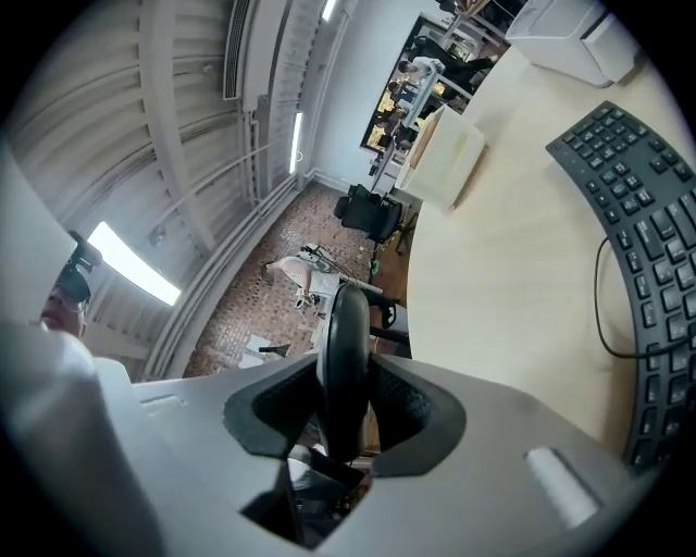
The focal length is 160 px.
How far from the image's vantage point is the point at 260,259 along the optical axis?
2.771m

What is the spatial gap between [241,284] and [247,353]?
1.102m

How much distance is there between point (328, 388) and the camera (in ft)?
0.267

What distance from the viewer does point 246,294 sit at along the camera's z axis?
2402 millimetres

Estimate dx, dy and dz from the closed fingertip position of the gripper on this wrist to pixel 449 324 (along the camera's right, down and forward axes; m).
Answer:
(0.177, 0.029, 0.136)

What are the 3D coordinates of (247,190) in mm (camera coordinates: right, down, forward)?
(-1780, -1503, 2485)

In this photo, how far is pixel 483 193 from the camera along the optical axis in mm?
240

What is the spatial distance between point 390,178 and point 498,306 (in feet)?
12.851

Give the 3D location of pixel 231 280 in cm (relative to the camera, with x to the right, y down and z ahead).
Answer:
(-191.1, 8.0, 238.2)

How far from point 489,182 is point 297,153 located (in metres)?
3.602

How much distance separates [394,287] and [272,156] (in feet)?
10.291

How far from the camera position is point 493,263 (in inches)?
7.62

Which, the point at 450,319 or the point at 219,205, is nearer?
the point at 450,319

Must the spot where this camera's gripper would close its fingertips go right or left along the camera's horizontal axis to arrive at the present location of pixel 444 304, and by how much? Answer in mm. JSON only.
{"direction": "right", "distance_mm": 183}

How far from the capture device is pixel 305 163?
10.871 ft

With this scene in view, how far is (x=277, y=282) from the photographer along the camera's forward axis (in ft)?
8.735

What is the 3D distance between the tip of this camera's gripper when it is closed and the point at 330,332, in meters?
0.027

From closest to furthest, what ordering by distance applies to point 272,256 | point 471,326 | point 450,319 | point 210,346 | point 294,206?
point 471,326 < point 450,319 < point 210,346 < point 272,256 < point 294,206

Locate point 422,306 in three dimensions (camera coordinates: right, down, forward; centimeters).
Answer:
(16.2, 6.7, 33.6)

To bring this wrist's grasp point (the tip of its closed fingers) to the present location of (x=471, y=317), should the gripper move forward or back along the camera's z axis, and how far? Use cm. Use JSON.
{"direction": "forward", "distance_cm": 9.9}

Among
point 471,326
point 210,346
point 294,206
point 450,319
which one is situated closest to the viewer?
point 471,326

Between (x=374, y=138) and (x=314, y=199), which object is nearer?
(x=374, y=138)

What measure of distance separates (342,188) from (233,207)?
273.4cm

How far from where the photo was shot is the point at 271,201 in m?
2.995

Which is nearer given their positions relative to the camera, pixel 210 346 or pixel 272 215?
pixel 210 346

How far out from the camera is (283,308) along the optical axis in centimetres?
248.4

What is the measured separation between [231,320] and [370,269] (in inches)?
105.03
